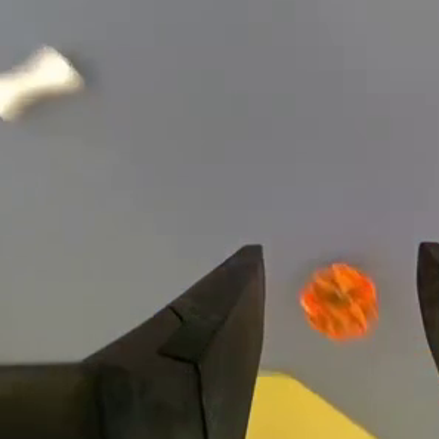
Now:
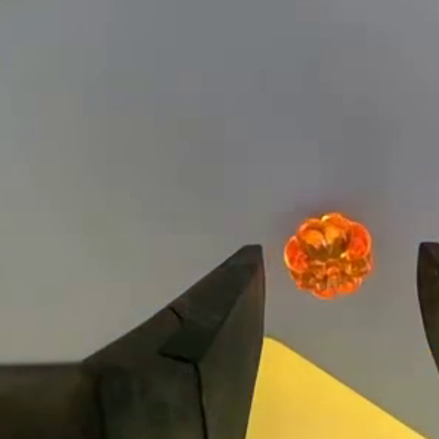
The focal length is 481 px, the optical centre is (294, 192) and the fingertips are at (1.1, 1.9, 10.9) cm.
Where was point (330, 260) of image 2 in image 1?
[342, 307]
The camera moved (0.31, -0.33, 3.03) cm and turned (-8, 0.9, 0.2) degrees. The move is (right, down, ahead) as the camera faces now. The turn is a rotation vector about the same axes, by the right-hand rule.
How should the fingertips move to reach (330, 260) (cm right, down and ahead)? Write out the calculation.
Same point in image 1: (342, 307)
Lens distortion: small
Corrected for the turn = (342, 307) rotated by (8, -0.9, -0.2) degrees = (334, 238)
Shift in y = 238 - 260 = -22 px
Pixels from centre = 238 - 192 = 46 px
Depth = (focal length * move down - pixels from centre * move ahead) / shift = (481 * (-0.33) - 46 * 3.03) / (-22) = (-158.73 - 139.38) / (-22) = -298.11 / (-22) = 13.6 cm
Right of the camera = (x - centre x) * depth / focal length = (330 - 294) * 13.6 / 481 = 1.0 cm
Down from the camera = (y - centre y) * depth / focal length = (260 - 192) * 13.6 / 481 = 1.9 cm
Offset = (right, down, depth) - fingertips = (1.0, 1.9, 13.6) - (1.1, 1.9, 10.9) = (-0.1, 0.0, 2.7) cm
Between the fingers? no
